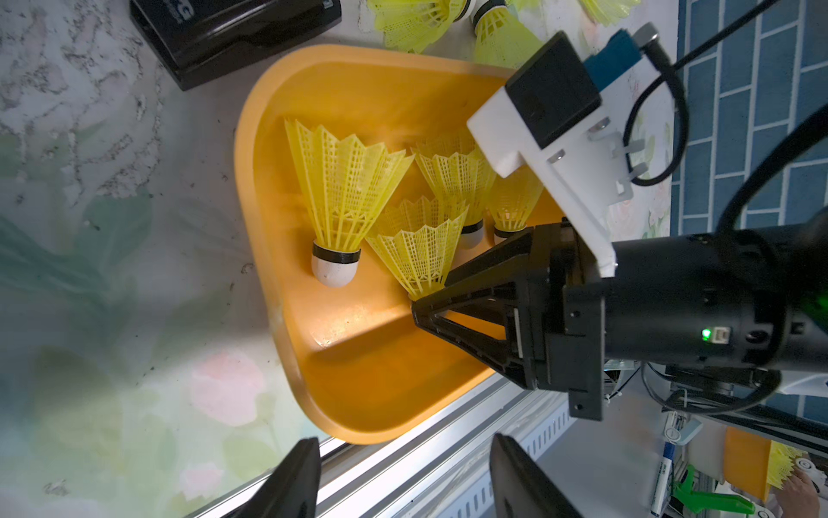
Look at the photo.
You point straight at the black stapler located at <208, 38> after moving 8 centimetres to the left and 12 centimetres up.
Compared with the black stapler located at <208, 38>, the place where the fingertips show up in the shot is lower.
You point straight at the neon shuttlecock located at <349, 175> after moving 3 centimetres to the left and 7 centimetres up.
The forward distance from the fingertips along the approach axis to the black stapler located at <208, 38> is 8 centimetres.
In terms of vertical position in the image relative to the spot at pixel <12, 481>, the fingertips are further up.
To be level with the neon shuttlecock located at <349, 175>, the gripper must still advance 8 centimetres.
